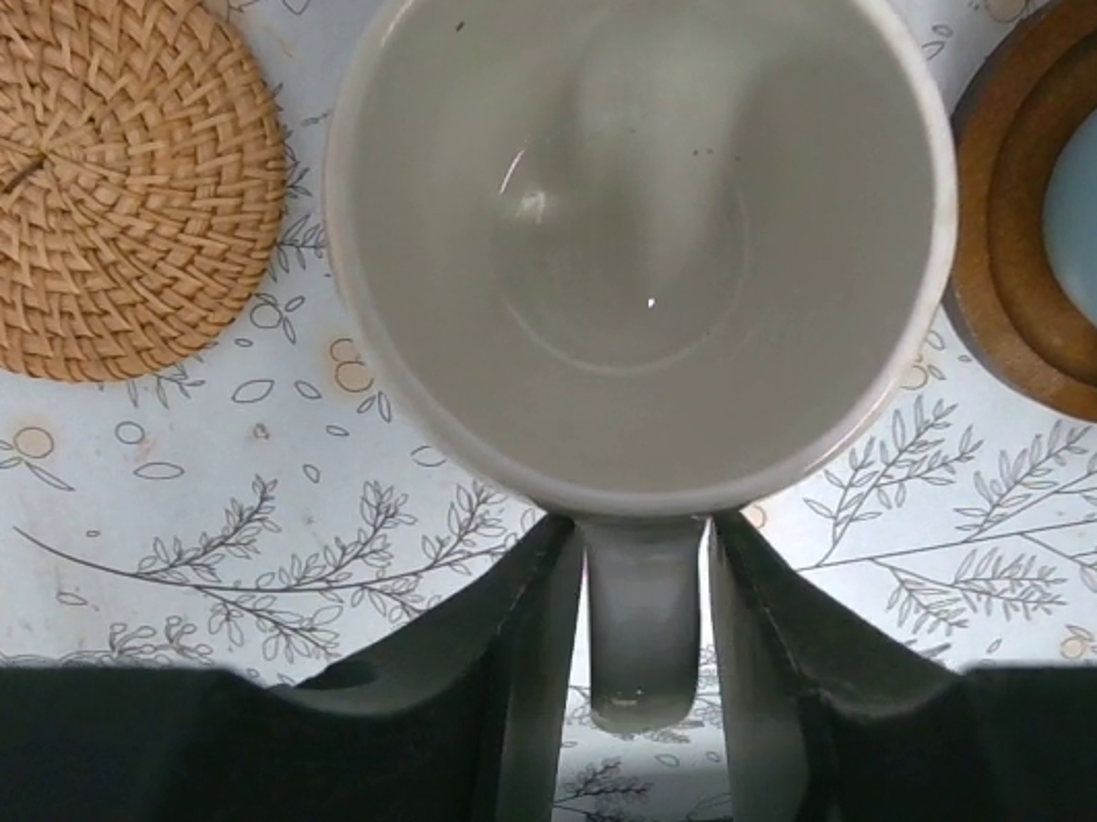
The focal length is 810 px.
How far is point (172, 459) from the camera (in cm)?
19.5
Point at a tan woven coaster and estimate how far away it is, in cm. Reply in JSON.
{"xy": [141, 153], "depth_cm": 17.1}
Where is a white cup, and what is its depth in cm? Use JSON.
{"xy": [641, 172], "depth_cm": 14.6}
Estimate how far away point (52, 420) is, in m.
0.190
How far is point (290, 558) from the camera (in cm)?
20.4
